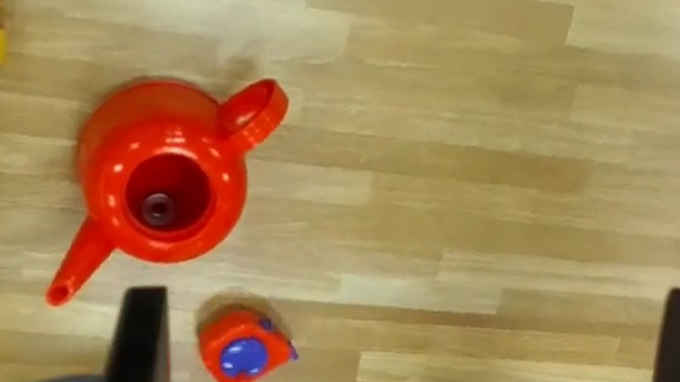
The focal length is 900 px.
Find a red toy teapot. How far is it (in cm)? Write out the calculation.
Pixel: (164, 139)
Edges: (78, 174), (242, 209)
Size in the image = √((242 - 78)² + (209 - 174)²) = 168 px
True size ≈ 10.2 cm
Depth = focal length · true size / size in the image = 900 · 10.2 / 168 = 54.6 cm
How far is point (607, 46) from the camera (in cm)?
63.3
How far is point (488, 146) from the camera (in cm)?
64.9
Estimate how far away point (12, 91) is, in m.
0.580
